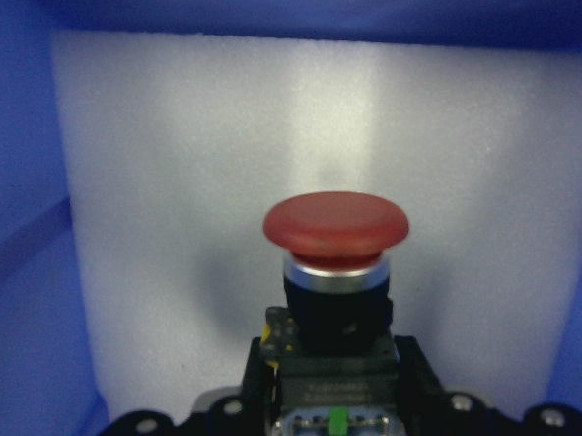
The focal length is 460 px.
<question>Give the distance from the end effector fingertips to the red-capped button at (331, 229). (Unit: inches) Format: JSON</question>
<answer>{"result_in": 2.4}</answer>
